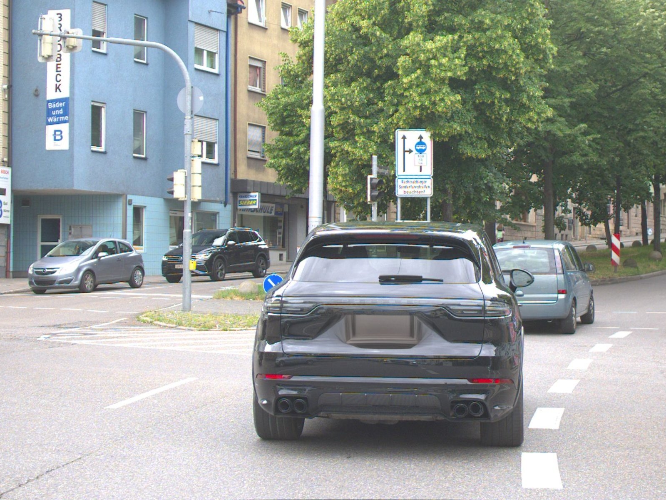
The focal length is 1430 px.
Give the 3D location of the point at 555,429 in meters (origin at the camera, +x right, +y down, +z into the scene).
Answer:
(1.86, 1.49, 11.91)

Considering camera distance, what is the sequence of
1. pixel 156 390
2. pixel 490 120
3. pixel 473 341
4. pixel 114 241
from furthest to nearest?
1. pixel 114 241
2. pixel 490 120
3. pixel 156 390
4. pixel 473 341

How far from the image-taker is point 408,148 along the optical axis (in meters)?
33.7

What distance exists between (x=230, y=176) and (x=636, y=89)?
1622 cm

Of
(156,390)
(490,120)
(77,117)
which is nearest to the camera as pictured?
(156,390)

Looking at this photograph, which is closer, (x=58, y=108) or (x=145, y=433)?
(x=145, y=433)

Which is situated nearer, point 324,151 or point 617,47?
point 324,151

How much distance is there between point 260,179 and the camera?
5600 cm

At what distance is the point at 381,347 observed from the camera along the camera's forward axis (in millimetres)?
9367

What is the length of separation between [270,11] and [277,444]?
4894 centimetres

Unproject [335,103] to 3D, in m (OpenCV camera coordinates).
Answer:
(0.07, -3.70, 36.31)

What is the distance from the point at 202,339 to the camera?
2293 cm

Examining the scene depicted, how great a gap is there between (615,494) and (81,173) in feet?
127

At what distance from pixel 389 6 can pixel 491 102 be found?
11.6ft

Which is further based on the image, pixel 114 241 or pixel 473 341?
pixel 114 241

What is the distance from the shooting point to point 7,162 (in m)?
45.5

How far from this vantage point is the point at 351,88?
3607 centimetres

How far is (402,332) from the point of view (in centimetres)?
936

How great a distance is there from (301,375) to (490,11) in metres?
27.7

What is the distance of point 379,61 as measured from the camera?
117 ft

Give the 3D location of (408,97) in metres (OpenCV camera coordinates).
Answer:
(1.85, -3.69, 34.83)

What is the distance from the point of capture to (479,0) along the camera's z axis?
3446 cm

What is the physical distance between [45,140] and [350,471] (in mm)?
38284
